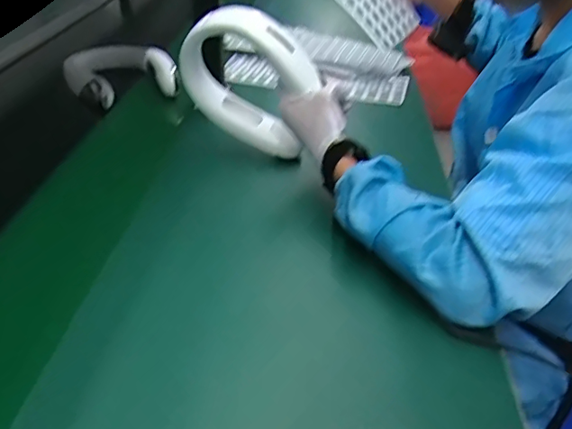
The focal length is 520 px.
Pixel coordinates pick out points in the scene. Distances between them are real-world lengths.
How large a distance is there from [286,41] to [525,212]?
13.13 inches

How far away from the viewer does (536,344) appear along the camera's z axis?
0.664 m

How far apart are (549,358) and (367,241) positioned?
326 millimetres

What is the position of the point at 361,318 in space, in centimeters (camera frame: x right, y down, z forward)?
(10.4, 14.3, 71.9)

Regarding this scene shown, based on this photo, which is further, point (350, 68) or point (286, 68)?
point (350, 68)

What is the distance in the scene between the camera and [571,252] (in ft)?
1.528

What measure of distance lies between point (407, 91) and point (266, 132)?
0.372 metres

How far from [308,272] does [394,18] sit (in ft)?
1.595

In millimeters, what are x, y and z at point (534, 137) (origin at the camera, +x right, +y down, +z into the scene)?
(225, -70, 473)

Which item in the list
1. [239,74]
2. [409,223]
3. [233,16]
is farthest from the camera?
[239,74]

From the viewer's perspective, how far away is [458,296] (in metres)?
0.468

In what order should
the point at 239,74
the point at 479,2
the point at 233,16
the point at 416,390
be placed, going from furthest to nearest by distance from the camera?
the point at 239,74
the point at 479,2
the point at 416,390
the point at 233,16

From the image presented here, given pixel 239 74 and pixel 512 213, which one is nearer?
pixel 512 213

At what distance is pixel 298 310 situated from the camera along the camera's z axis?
2.435 feet

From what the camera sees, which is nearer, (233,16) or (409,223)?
(409,223)

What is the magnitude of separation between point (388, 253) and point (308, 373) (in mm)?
298

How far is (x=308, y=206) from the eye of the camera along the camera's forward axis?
72.5 cm

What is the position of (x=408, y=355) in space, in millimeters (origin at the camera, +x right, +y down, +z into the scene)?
(164, 188, 697)

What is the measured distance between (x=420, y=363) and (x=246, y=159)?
1.183 ft

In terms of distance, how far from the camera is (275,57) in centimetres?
61.4

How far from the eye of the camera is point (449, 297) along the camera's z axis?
472 millimetres

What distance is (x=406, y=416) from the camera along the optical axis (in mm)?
701

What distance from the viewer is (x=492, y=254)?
1.486 ft
